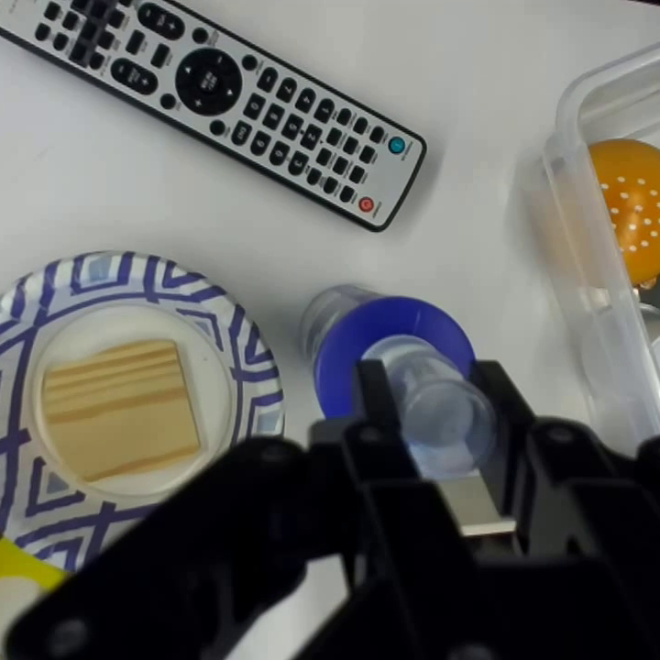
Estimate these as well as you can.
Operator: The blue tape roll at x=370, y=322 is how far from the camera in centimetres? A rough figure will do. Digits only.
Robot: 21
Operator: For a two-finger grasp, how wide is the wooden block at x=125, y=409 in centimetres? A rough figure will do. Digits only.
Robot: 7
